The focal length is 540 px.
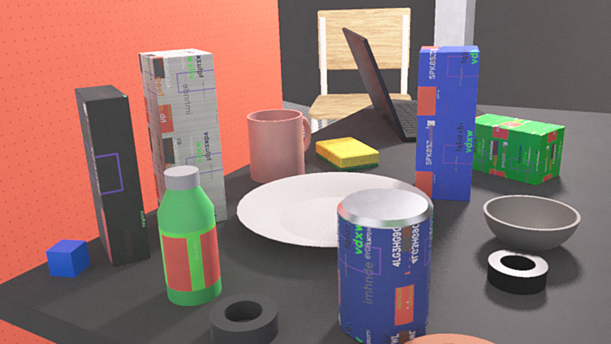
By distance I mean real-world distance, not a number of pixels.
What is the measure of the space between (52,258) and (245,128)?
899mm

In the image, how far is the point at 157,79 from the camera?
0.589 m

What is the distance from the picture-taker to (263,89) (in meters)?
1.469

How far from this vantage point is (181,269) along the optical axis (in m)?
0.480

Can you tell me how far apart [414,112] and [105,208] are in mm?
769

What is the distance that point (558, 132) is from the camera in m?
0.760

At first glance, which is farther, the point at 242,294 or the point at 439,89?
the point at 439,89

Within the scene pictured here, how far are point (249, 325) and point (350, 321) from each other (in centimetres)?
8.0

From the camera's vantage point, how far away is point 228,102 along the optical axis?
4.405ft

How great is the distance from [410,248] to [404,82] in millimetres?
2216

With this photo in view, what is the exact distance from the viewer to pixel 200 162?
63.8 cm

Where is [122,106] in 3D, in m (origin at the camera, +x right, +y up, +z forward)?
(-0.179, 0.064, 0.528)

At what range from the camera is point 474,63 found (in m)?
0.650

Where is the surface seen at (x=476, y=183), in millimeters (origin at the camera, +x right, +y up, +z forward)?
(244, -16, 770)

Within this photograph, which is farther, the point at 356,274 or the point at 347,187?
the point at 347,187

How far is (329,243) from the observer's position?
583 millimetres

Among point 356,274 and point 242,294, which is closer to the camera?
point 356,274
